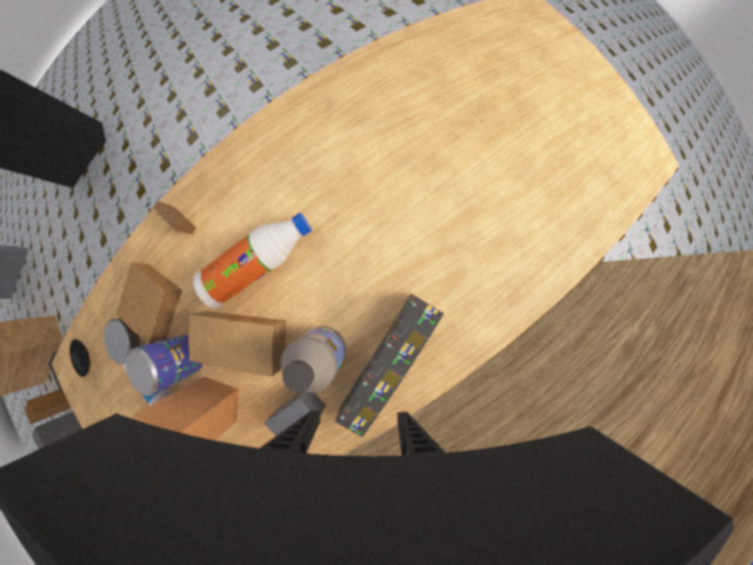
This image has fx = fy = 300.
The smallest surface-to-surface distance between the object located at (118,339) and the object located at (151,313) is 2 centimetres.
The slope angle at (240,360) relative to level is 0°.
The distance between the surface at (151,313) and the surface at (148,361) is 11 centimetres.
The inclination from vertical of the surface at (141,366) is 90°.
